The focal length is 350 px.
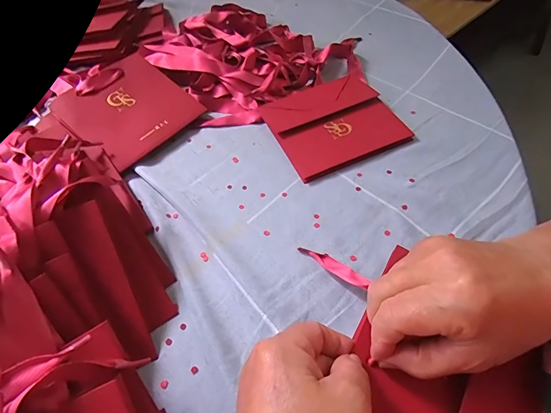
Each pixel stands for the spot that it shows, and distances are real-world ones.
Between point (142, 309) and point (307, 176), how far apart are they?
0.685 feet

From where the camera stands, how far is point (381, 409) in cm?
21.6

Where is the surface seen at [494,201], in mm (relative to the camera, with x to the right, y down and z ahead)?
(211, -5, 333)

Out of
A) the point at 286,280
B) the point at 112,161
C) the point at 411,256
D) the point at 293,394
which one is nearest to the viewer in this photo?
the point at 293,394

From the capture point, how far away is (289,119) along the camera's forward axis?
42.5 cm

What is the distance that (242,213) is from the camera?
1.192 feet

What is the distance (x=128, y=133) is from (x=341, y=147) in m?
0.262

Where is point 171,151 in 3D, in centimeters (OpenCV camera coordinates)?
(-13.1, -7.0, 43.5)

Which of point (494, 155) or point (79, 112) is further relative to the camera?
point (79, 112)

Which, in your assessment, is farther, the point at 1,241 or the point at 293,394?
the point at 1,241

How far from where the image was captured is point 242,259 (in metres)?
0.322

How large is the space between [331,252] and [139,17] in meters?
0.587

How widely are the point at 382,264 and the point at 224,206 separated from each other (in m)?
0.171

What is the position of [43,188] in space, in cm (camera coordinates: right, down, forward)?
(-19.8, -1.5, 29.5)

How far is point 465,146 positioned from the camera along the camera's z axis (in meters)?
0.381

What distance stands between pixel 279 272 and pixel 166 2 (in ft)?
2.263

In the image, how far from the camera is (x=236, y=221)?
0.357 m

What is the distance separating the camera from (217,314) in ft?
0.976

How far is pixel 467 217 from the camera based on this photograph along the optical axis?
1.067 ft

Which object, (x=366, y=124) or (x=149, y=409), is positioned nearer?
(x=149, y=409)

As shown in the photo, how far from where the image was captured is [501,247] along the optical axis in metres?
0.209

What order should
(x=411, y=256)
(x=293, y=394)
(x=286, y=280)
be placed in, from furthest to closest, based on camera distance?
1. (x=286, y=280)
2. (x=411, y=256)
3. (x=293, y=394)

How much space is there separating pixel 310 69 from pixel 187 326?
0.381m
